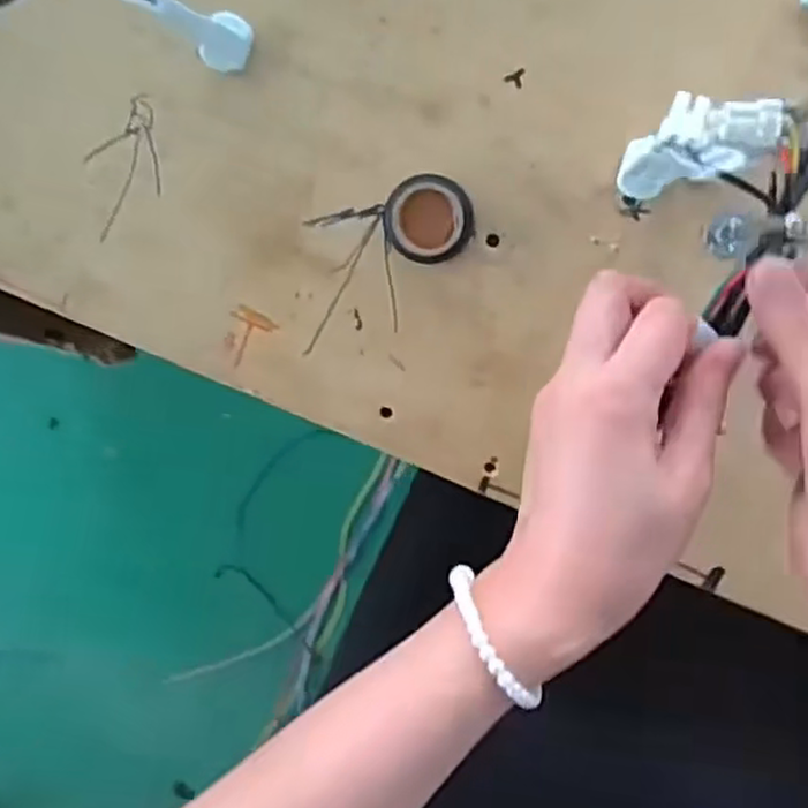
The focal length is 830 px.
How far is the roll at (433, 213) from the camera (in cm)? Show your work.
Endpoints: (380, 218), (474, 218)
True span ~ 4.9 cm
Span in pixels = 474 - 380 = 94 px
Distance = focal length * true span / span in pixels = 830 * 4.9 / 94 = 43.3 cm
